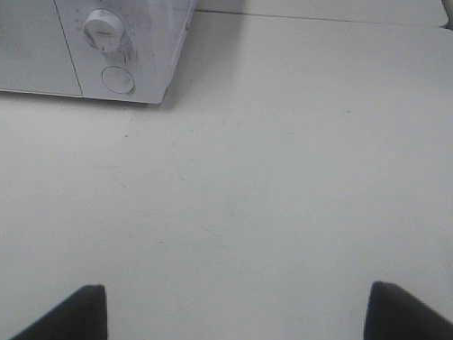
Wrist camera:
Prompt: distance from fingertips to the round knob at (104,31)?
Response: 0.394 m

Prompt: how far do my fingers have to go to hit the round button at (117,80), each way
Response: Left 0.124 m, up 0.016 m, forward 0.417 m

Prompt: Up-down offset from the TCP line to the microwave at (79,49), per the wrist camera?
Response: Up 0.049 m

